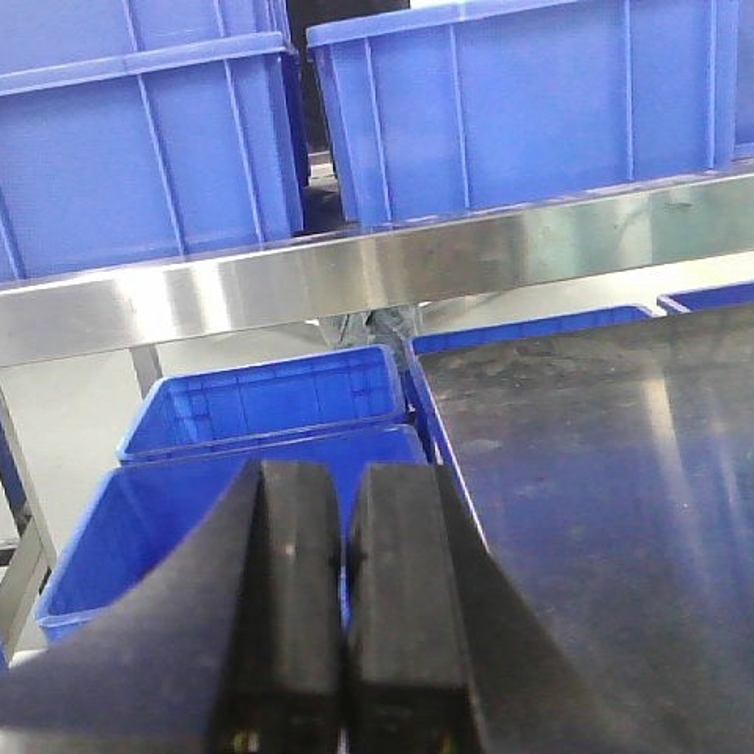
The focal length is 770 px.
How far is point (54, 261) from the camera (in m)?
0.631
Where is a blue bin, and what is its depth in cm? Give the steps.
Location: (465, 106)
Endpoints: (330, 127), (734, 65)
Span in the image = sqrt((734 - 330)^2 + (127 - 65)^2) = 409 px
Physical span ≈ 32.0 cm
Distance = focal length * physical span / span in the image = 770 * 32.0 / 409 = 60.2 cm
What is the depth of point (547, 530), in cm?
38.0
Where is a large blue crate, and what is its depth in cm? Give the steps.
Location: (143, 156)
Endpoints: (60, 67), (93, 267)
Span in the image = sqrt((93 - 60)^2 + (267 - 67)^2) = 203 px
Physical span ≈ 15.3 cm
Distance = focal length * physical span / span in the image = 770 * 15.3 / 203 = 58.0 cm
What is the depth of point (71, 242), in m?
0.627
